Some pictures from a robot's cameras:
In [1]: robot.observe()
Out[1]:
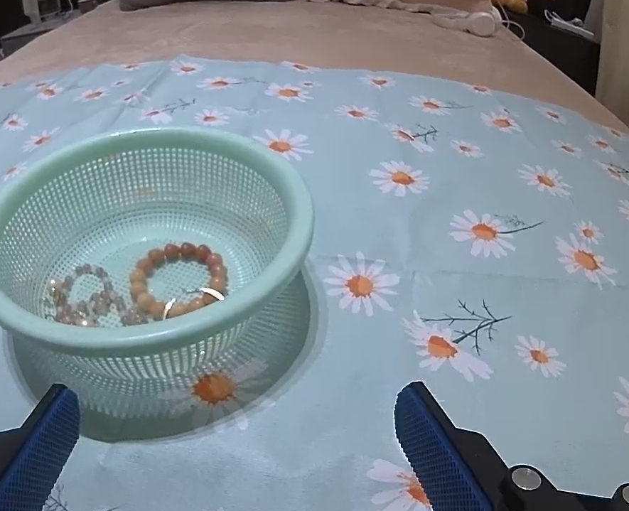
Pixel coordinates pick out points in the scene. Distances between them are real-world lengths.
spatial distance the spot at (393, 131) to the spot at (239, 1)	107 cm.
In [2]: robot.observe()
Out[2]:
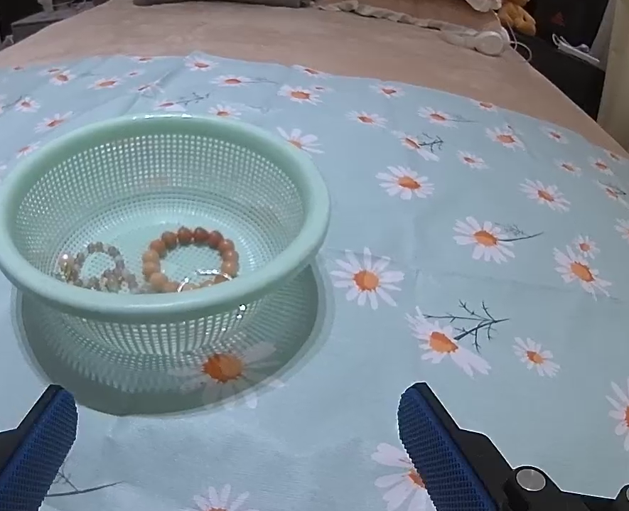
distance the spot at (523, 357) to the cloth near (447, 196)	19 cm.
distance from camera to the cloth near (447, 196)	43 cm.
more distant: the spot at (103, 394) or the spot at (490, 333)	The spot at (490, 333).
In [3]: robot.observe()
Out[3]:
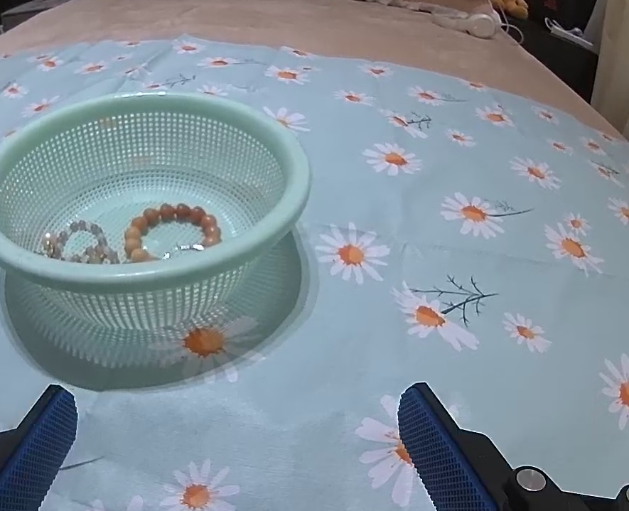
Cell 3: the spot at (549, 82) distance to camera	87 cm.
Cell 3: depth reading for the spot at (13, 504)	6 cm.
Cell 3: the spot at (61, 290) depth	17 cm.
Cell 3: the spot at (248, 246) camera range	20 cm.
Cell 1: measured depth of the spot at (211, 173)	32 cm.
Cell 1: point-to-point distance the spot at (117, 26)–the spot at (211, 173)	99 cm.
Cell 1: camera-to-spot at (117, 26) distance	100 cm.
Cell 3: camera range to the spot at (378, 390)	24 cm.
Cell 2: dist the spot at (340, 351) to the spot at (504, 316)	14 cm.
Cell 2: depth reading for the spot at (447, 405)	25 cm.
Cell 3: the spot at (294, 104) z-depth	50 cm.
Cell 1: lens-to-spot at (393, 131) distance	50 cm.
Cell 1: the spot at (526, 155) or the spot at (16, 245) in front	The spot at (16, 245).
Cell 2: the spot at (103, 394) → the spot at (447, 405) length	20 cm.
